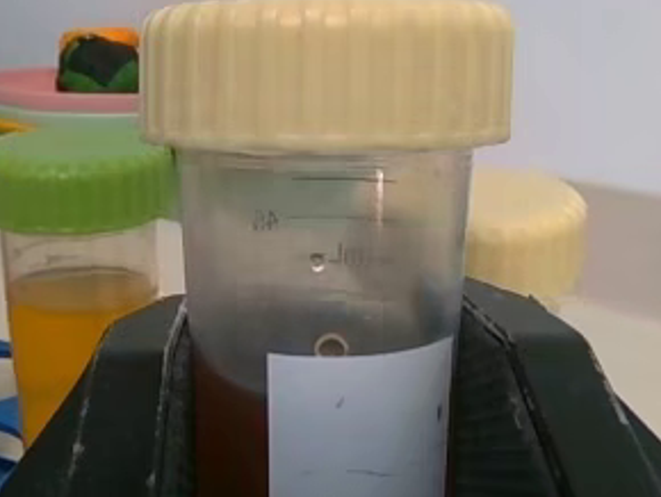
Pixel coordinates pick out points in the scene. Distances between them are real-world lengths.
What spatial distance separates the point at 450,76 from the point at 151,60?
0.083ft

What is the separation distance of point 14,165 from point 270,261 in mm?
94

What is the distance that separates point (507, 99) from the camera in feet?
0.258

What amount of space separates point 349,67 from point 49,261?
103 mm

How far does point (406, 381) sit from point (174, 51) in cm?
3.4

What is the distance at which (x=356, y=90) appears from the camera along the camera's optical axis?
0.231 feet

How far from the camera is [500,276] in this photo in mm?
130

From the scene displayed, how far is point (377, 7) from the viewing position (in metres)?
0.071

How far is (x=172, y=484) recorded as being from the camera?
0.227 ft

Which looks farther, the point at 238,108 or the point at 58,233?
the point at 58,233

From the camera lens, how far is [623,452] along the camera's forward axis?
6.8cm

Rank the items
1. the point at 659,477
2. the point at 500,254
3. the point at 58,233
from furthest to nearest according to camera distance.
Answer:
1. the point at 58,233
2. the point at 500,254
3. the point at 659,477

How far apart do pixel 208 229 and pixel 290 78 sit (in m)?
0.016

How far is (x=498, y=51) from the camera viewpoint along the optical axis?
0.076 meters

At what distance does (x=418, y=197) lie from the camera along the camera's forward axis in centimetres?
7.7

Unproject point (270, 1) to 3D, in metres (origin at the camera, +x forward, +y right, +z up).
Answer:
(0.071, -0.005, 0.019)

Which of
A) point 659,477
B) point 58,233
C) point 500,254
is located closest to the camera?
point 659,477

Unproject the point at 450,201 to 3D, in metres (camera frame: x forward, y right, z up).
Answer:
(0.079, 0.010, 0.004)

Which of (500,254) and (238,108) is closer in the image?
(238,108)

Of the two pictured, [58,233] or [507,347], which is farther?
[58,233]

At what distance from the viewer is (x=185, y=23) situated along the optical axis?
73mm

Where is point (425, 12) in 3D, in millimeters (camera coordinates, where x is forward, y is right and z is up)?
(72, 7, 18)
